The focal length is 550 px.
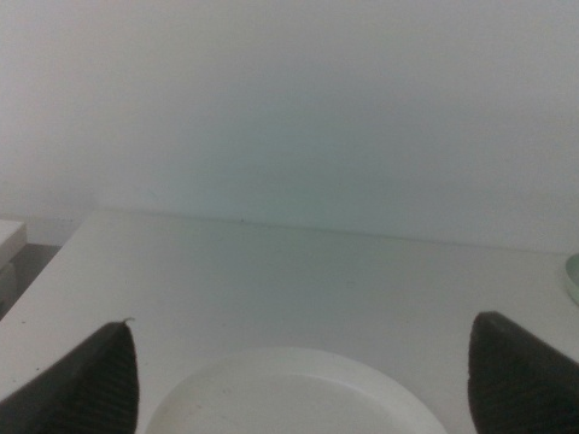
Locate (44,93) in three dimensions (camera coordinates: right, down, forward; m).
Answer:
(-0.270, -0.136, 0.601)

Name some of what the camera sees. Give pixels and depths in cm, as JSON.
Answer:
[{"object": "worktop", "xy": [298, 277], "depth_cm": 55.2}, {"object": "white bowl", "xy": [298, 392], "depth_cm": 39.6}]

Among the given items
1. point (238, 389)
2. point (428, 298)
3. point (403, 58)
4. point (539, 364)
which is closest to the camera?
point (539, 364)

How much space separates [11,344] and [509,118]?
53.2 centimetres

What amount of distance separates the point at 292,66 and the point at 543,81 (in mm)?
268

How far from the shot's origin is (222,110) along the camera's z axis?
1.983 ft

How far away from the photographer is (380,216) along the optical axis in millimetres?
655

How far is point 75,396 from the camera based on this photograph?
89mm

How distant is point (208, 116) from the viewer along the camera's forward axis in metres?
0.61

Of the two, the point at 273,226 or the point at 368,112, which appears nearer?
the point at 368,112

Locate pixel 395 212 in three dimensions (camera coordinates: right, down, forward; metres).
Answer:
(0.126, -0.005, 0.653)

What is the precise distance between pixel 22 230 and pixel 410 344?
17.09 inches

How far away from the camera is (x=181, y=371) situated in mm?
405

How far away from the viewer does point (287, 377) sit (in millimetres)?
410

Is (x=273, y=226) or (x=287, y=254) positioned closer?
(x=287, y=254)

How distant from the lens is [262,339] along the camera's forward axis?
0.45 m

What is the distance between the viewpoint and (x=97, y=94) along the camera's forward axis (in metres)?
0.60

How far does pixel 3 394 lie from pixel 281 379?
19.0 centimetres
